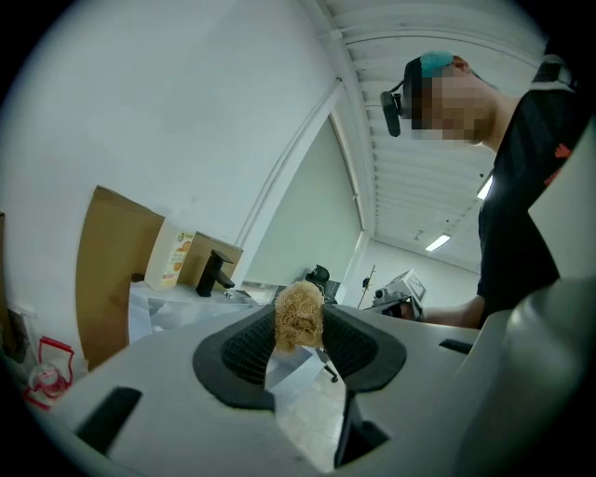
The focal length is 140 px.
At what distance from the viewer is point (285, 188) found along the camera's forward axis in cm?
78.9

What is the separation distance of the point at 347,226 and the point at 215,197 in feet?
8.529

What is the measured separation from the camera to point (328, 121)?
1.322 meters

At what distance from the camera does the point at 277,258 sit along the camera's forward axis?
1241mm

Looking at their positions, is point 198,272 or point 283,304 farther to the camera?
point 198,272

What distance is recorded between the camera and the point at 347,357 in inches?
2.50

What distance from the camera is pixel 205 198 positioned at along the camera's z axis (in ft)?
1.604

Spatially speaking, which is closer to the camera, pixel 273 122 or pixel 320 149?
pixel 273 122

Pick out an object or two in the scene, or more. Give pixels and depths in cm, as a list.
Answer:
- scrubber (298, 317): 9.3 cm

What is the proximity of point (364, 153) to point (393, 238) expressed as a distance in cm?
328.5

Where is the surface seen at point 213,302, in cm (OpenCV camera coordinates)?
(-30.1, 24.1, 44.0)

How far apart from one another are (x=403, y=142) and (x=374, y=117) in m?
0.517

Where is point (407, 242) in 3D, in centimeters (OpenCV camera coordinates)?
(338.4, 21.4, 367.2)

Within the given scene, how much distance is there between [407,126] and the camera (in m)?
1.201

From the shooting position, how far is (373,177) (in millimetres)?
2298

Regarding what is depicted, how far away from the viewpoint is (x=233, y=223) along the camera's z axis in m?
0.618

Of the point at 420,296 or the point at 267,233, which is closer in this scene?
the point at 420,296

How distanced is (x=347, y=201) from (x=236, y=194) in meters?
2.207
